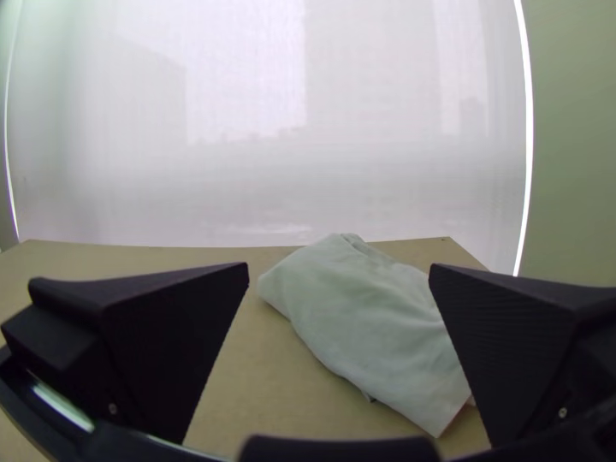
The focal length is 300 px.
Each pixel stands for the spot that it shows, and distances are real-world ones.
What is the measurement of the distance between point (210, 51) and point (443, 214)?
69.1cm

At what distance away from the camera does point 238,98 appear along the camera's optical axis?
0.606 m

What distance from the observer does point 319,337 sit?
280mm

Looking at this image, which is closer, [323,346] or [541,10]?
[323,346]

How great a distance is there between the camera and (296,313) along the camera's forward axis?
32.0cm

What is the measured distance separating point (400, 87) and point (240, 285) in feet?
2.055

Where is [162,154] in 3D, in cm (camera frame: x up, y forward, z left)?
(17.8, 65.3, 36.7)

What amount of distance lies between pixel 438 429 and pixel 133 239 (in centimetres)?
82.3

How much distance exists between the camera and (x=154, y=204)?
2.278 ft

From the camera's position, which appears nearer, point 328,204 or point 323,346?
point 323,346

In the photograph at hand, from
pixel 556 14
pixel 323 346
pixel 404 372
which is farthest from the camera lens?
pixel 556 14

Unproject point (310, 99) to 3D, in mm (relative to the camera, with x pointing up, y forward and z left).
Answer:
(286, 600, -2)

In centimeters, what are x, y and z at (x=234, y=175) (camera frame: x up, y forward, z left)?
(12.4, 66.1, 17.2)

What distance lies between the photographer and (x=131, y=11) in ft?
1.742

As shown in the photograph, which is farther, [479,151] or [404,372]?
[479,151]

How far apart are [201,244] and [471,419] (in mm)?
687

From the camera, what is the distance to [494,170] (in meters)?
0.625

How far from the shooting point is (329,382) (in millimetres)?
243

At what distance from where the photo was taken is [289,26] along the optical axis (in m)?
0.547

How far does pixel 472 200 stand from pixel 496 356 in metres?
0.703

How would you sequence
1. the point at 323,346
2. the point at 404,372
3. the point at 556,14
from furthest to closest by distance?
1. the point at 556,14
2. the point at 323,346
3. the point at 404,372

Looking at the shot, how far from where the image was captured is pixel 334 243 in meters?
0.391

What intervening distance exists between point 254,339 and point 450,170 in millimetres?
576
